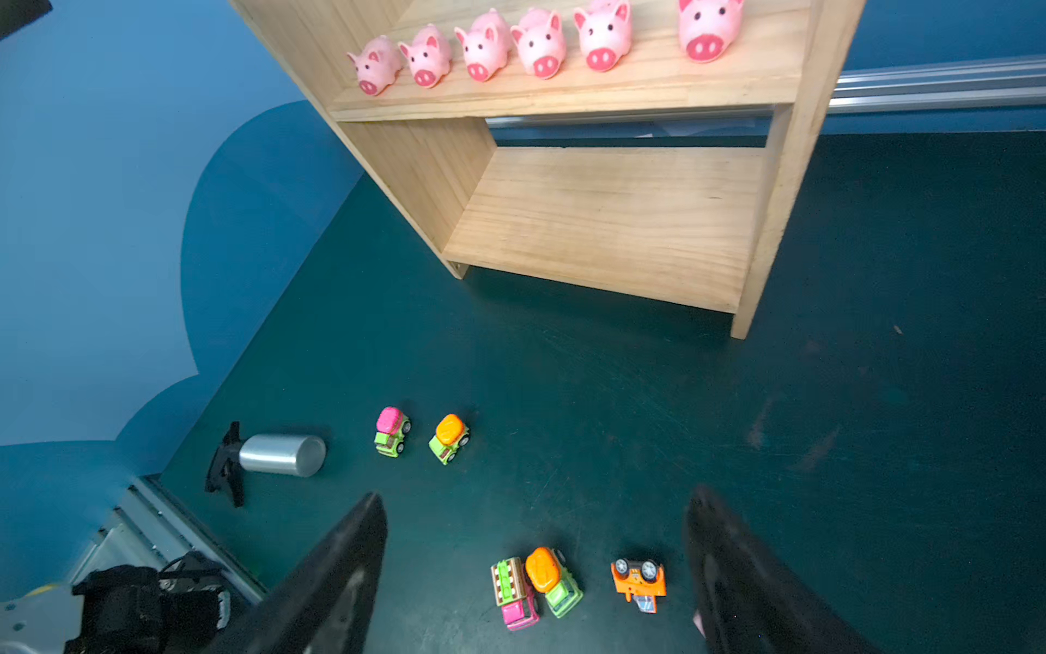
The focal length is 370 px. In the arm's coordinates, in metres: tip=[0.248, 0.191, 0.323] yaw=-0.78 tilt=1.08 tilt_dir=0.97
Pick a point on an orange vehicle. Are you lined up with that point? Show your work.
Orange vehicle: at (637, 575)
Where the gripper would land if lowered straight down: (630, 542)
Offset right in the image ≈ 0.005 m
Offset up in the image ≈ -0.022 m
Image right, in the arm's axes = (cos(yaw), sin(yaw)) = (cos(-0.78), sin(-0.78)) = (0.711, -0.703)
Image up, in the arm's axes = (-sin(yaw), cos(yaw)) = (0.703, 0.711)
Move = offset right · image right + offset up · image up = 0.005 · (0.711, -0.703) + (-0.022) · (0.703, 0.711) = (-0.012, -0.019) m
New position = tip + move = (0.248, 0.191) + (-0.012, -0.019) = (0.236, 0.172) m
Distance to move = √((-0.012)² + (-0.019)²) = 0.022 m
Lined up (within 0.02 m)? 0.022 ≥ 0.02, so no
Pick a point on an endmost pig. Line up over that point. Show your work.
Endmost pig: at (379, 64)
Where the gripper would land if lowered straight down: (630, 542)
Offset right in the image ≈ -0.128 m
Offset up in the image ≈ 0.315 m
Image right, in the arm's axes = (cos(yaw), sin(yaw)) = (cos(-0.78), sin(-0.78)) = (0.711, -0.703)
Image up, in the arm's axes = (-sin(yaw), cos(yaw)) = (0.703, 0.711)
Move = offset right · image right + offset up · image up = -0.128 · (0.711, -0.703) + 0.315 · (0.703, 0.711) = (0.130, 0.314) m
New position = tip + move = (0.248, 0.191) + (0.130, 0.314) = (0.378, 0.505) m
Distance to move = √(0.130² + 0.314²) = 0.340 m
Lined up before moving (within 0.02 m)? 0.340 ≥ 0.02, so no
